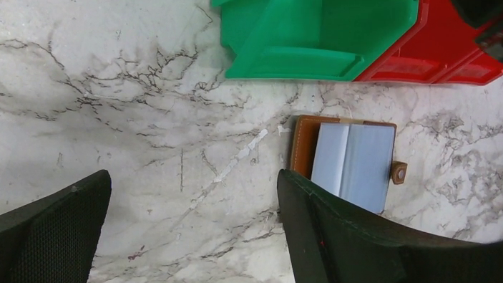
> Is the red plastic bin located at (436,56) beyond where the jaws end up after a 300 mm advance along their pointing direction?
No.
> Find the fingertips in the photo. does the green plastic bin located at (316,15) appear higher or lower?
The green plastic bin located at (316,15) is higher in the photo.
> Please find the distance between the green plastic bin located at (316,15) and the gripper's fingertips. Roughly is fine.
194 mm from the fingertips.
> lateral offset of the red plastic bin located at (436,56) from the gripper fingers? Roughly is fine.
It's 225 mm right.
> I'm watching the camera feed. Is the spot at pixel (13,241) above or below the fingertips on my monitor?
In the picture, the spot at pixel (13,241) is below the fingertips.
